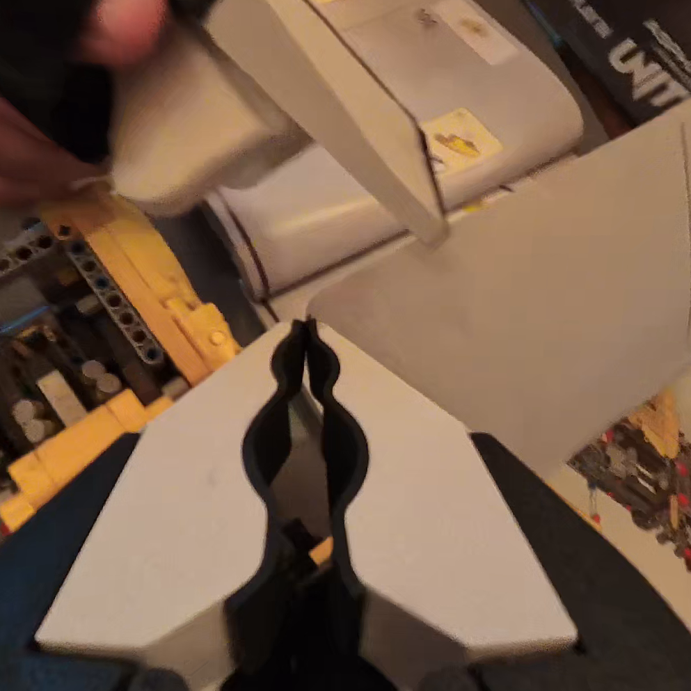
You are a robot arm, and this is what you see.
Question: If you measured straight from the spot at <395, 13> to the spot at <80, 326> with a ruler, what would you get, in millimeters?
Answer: 232 mm

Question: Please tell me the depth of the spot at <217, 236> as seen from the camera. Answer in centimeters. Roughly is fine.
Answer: 26 cm

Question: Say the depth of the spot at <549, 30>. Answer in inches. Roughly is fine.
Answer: 14 in

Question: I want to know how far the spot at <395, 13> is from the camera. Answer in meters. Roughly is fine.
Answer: 0.31 m

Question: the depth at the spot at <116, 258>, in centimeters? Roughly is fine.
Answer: 20 cm

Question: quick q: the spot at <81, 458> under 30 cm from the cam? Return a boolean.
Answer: True

